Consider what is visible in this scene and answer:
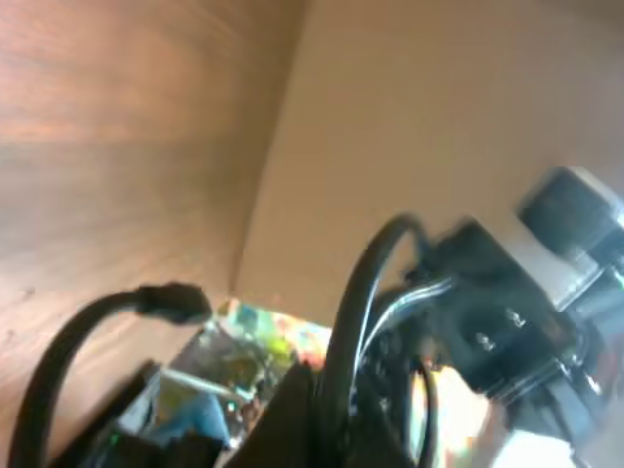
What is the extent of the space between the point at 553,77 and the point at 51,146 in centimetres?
83.7

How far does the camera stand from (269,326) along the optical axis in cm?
264.9

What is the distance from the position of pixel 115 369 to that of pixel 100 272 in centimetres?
16.8

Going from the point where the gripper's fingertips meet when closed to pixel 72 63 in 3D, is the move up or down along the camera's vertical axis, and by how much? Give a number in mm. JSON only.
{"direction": "up", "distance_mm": 157}

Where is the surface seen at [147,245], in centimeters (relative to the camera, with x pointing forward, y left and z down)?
(51.3, 19.7, 1.3)

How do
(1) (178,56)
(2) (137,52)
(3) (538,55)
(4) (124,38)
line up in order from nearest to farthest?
(4) (124,38), (2) (137,52), (1) (178,56), (3) (538,55)

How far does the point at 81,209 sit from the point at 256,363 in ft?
7.372

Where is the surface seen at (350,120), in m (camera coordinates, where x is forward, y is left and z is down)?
(0.868, -0.080, -0.234)

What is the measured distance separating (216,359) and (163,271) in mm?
2052

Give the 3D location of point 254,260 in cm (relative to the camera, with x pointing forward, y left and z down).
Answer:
(99.0, 13.4, 6.2)

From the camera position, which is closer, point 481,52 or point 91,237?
point 91,237

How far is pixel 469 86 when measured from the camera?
2.664 ft

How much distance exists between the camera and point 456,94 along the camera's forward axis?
2.689 ft

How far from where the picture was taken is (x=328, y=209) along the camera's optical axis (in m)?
0.923

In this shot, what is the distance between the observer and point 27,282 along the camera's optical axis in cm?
33.2

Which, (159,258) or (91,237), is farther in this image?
(159,258)

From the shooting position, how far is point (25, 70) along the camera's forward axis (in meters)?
0.273

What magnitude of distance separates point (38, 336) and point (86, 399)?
0.501 feet

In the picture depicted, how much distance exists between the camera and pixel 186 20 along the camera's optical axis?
443 millimetres

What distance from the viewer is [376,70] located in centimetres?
83.5

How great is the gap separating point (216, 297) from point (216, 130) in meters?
0.406

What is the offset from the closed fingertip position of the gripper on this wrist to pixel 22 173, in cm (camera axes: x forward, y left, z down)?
(20.0, 20.1, -7.6)

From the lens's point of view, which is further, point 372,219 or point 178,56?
point 372,219

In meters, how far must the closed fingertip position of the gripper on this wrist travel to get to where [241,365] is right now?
2.498

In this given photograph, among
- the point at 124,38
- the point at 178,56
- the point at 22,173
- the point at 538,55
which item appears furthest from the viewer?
the point at 538,55

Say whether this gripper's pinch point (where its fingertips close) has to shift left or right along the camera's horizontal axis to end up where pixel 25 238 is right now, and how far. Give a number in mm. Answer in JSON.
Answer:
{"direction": "left", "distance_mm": 213}

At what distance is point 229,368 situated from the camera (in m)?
2.440
